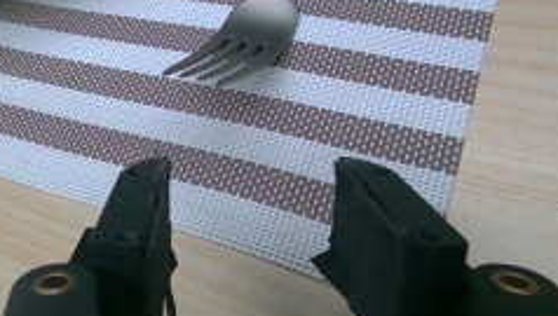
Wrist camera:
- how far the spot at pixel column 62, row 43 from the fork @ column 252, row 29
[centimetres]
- Close to 7.1 cm.
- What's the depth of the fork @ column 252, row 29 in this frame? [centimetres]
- Around 16.7 cm.
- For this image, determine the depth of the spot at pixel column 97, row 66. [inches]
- Looks like 6.8 in.
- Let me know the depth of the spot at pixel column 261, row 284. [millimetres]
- That's 131 mm.
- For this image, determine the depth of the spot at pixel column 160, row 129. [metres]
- Maybe 0.156 m.
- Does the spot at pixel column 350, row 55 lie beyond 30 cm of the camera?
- No
